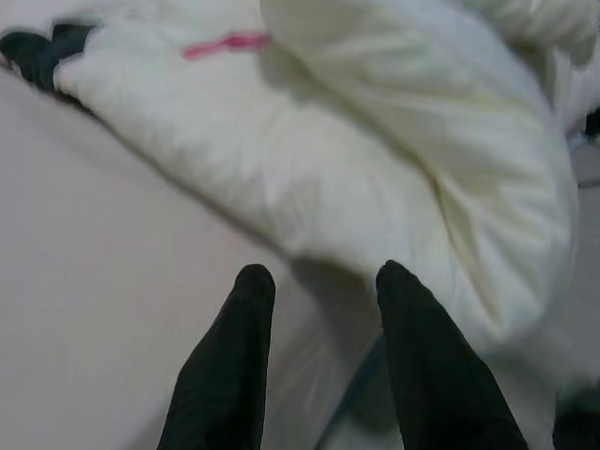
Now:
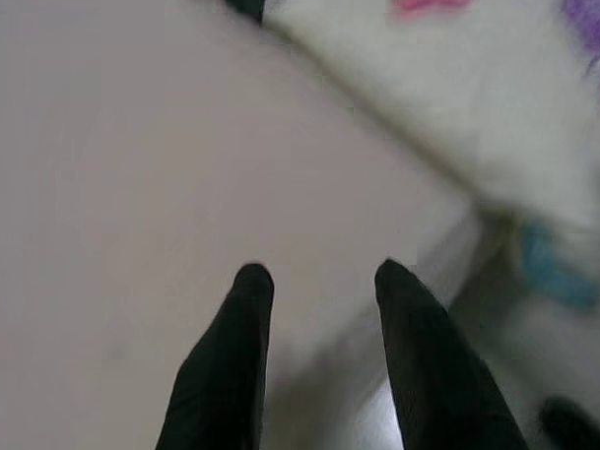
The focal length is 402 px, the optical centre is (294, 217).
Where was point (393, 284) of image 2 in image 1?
on the gripper
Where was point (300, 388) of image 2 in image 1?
out of view
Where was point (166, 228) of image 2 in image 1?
out of view
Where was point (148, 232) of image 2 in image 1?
out of view
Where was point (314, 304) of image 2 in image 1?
[81, 405]
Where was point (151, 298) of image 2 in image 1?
out of view
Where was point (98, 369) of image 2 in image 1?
out of view
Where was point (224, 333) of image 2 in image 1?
on the gripper
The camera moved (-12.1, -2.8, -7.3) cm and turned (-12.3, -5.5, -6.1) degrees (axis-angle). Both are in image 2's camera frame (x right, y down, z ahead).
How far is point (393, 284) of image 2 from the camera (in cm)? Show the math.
Match in image 1: it moves with the camera, so can't triangulate
Depth by eye ≈ 9.1 cm
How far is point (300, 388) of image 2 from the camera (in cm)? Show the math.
Match in image 1: out of view, so can't triangulate
Depth by eye ≈ 32.6 cm
